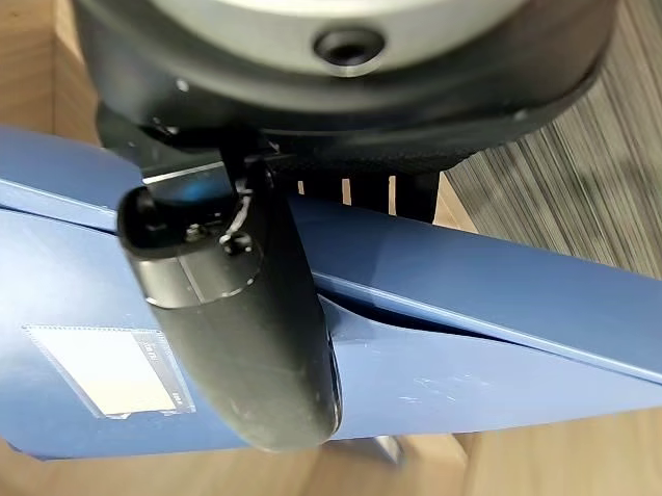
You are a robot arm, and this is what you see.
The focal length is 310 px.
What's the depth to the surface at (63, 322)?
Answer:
About 4.5 in
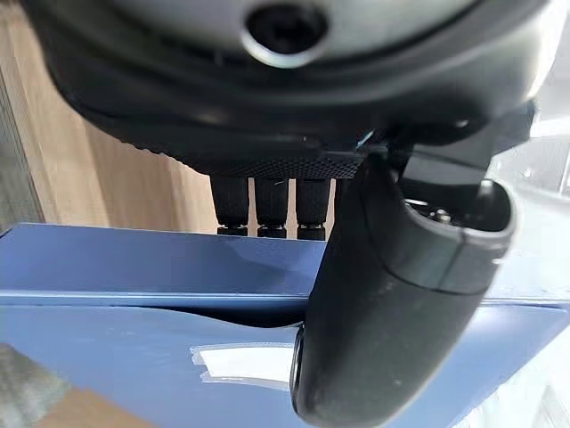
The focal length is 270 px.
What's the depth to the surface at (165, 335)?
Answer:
About 3.9 in
